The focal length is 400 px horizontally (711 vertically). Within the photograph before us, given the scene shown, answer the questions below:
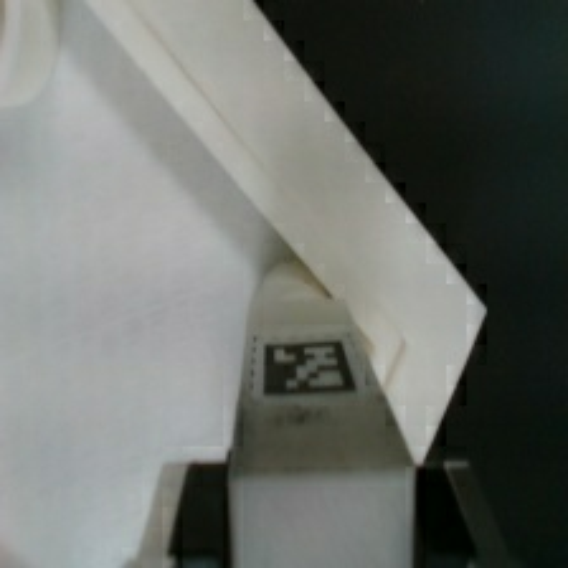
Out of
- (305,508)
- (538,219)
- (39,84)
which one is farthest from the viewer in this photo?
(538,219)

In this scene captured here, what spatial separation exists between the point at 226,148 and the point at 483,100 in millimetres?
100

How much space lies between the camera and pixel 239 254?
152 millimetres

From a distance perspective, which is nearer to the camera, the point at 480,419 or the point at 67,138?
the point at 67,138

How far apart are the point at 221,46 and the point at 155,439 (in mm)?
92

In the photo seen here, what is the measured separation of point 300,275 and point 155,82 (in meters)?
0.059

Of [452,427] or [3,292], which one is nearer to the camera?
[3,292]

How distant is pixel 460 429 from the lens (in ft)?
0.571

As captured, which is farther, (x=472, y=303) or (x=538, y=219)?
(x=538, y=219)

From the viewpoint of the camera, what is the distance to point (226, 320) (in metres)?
0.156

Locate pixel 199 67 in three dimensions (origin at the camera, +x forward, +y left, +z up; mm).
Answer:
(117, 26, 35)

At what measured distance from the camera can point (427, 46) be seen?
149mm

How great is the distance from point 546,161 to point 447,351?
0.221ft

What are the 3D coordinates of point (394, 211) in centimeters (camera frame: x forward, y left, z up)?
(12.8, -3.4, 1.2)

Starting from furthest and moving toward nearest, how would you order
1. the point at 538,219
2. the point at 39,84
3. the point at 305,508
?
the point at 538,219
the point at 39,84
the point at 305,508

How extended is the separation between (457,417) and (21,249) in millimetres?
176

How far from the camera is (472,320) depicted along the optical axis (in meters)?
0.136

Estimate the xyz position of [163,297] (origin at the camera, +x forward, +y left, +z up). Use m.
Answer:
(0.152, 0.047, -0.004)

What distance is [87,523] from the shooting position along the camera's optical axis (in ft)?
0.533

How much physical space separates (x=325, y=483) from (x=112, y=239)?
0.112m

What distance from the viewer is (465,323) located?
5.34 inches

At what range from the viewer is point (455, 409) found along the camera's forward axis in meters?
0.172

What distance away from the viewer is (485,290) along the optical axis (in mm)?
165
